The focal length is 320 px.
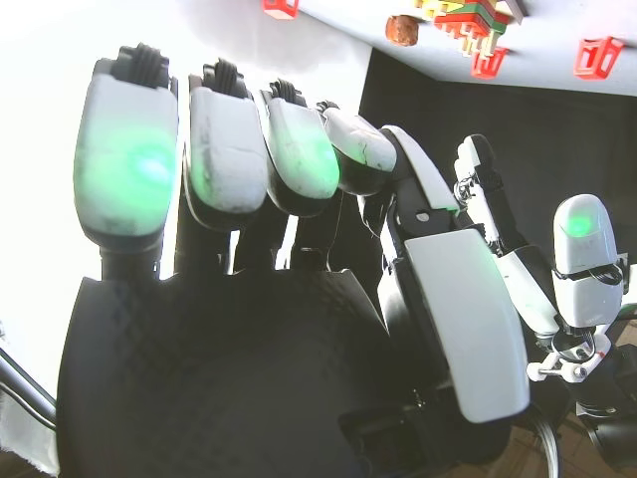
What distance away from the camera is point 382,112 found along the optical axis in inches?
26.80

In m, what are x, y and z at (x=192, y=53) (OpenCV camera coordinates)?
(-0.174, -0.263, 0.416)

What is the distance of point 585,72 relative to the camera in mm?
403

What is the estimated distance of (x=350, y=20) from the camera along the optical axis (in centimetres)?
47.0

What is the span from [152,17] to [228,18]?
10.1 centimetres

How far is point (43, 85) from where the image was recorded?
1.036 feet

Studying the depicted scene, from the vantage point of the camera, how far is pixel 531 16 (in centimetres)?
35.6

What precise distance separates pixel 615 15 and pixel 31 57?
61.3cm

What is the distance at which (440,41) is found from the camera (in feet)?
1.612

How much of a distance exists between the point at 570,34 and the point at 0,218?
2.352 ft

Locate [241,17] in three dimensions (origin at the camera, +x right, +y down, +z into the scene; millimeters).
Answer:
(-113, -325, 432)

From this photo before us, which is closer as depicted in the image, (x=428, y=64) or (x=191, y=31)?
(x=191, y=31)

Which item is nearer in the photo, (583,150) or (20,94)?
(20,94)

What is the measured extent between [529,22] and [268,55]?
1.164ft

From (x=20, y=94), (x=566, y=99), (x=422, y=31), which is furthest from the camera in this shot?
(x=566, y=99)

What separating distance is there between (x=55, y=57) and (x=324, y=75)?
0.384m

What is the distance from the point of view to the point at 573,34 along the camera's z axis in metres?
0.381

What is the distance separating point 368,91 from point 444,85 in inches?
9.23

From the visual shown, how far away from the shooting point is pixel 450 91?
742 millimetres

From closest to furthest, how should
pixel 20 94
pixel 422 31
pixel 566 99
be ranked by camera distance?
pixel 20 94, pixel 422 31, pixel 566 99

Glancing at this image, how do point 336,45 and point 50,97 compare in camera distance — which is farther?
point 336,45

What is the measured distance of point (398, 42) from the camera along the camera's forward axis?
439 mm

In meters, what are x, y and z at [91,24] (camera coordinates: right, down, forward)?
(-0.251, -0.244, 0.326)
